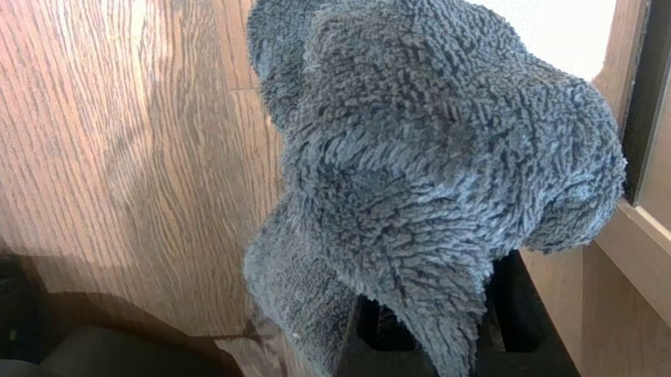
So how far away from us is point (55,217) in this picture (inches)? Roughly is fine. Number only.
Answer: 20
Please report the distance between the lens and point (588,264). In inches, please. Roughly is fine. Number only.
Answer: 21
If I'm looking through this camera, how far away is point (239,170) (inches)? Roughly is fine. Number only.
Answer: 19
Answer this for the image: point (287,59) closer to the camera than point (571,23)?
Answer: yes
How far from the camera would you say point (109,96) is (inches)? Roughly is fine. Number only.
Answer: 18
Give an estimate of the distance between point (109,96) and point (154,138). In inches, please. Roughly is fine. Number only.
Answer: 2
